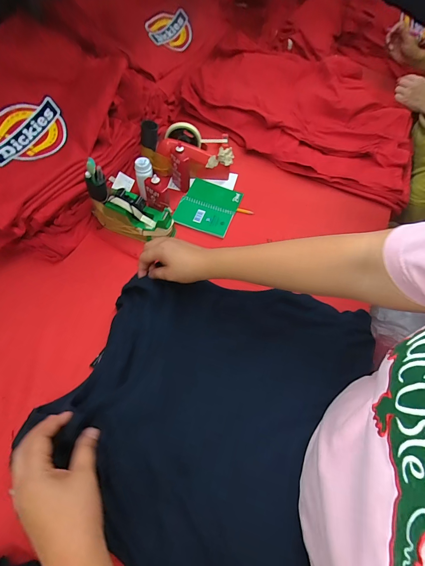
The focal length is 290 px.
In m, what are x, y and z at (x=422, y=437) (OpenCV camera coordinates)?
(0.152, 0.112, 0.208)

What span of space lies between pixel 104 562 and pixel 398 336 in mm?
776

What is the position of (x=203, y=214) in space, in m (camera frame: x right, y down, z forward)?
(-0.021, -0.166, 0.696)

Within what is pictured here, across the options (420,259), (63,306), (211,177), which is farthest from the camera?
(211,177)

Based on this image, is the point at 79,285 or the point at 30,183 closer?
the point at 30,183

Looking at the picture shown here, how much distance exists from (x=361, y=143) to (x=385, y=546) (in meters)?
0.932

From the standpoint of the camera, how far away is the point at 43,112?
656 mm

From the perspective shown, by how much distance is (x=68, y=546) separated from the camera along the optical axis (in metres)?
0.266

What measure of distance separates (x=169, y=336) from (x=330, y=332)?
0.291m

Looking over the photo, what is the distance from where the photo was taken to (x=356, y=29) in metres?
1.098

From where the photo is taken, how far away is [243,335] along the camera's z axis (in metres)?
0.529

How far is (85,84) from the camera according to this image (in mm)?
641

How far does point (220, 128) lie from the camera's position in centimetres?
86.3

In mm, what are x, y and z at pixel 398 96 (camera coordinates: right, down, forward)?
(562, -563, 870)

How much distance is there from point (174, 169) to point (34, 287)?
41.0 cm

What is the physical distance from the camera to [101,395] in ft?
1.493

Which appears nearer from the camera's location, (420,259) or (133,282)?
(420,259)

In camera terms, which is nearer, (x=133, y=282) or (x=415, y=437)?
(x=415, y=437)

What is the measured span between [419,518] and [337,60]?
3.918ft

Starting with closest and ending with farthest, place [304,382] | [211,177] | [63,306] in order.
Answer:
[304,382] → [63,306] → [211,177]

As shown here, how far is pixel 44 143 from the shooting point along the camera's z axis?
2.065 feet

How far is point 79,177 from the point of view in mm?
603

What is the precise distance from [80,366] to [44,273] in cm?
21.1
